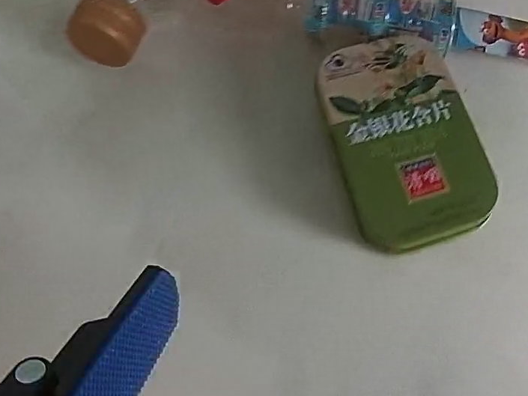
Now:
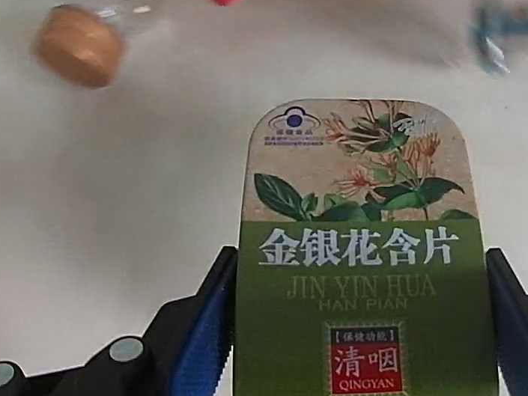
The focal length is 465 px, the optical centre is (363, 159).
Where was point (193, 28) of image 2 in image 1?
[202, 19]
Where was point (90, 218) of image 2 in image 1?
[107, 175]
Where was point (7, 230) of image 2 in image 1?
[28, 188]
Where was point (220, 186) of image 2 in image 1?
[224, 148]
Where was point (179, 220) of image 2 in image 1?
[187, 175]
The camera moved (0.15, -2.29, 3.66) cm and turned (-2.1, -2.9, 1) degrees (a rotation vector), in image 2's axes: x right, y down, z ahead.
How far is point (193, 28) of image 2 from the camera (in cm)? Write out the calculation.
Same point in image 1: (202, 19)
Lens distortion: too large to triangulate
Depth ≈ 20.4 cm
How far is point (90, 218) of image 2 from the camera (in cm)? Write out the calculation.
Same point in image 1: (107, 175)
Lens distortion: too large to triangulate
Depth ≈ 17.1 cm
